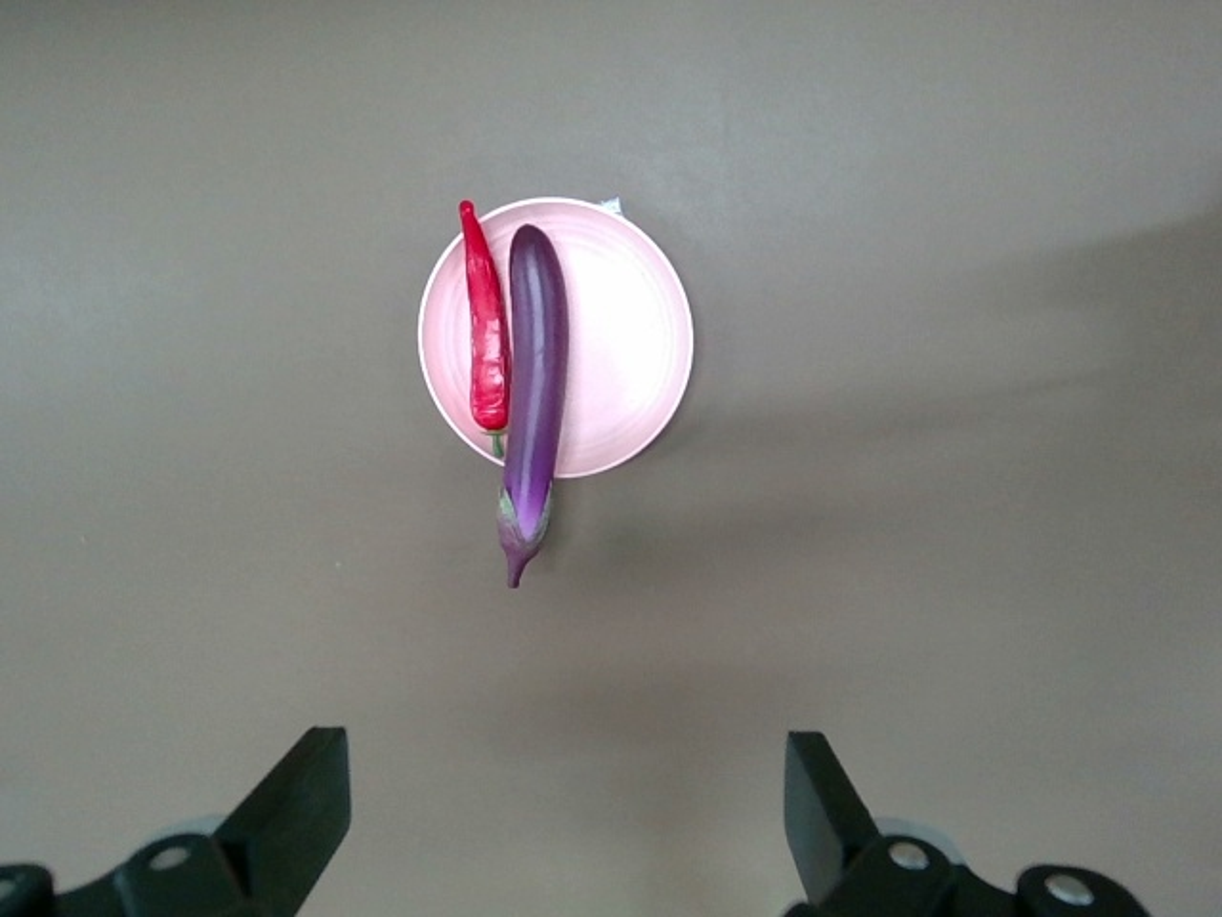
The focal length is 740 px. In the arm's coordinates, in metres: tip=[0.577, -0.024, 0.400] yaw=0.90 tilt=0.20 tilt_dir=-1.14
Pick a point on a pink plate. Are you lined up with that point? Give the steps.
Pink plate: at (623, 333)
Going straight down, the gripper lands at: (651, 411)
Gap right in the image ≈ -0.019 m
Gap up in the image ≈ 0.055 m
Image right, in the arm's axes = (cos(yaw), sin(yaw)) = (cos(0.90), sin(0.90)) = (0.622, 0.783)
Image up, in the arm's axes = (-sin(yaw), cos(yaw)) = (-0.783, 0.622)
Move = gap right × image right + gap up × image up = -0.019 × (0.622, 0.783) + 0.055 × (-0.783, 0.622) = (-0.055, 0.019) m
Goal = tip + move = (0.577, -0.024) + (-0.055, 0.019) = (0.522, -0.005) m
Length of the move = √((-0.055)² + 0.019²) = 0.058 m
Lined up (within 0.02 m)? 0.058 ≥ 0.02, so no
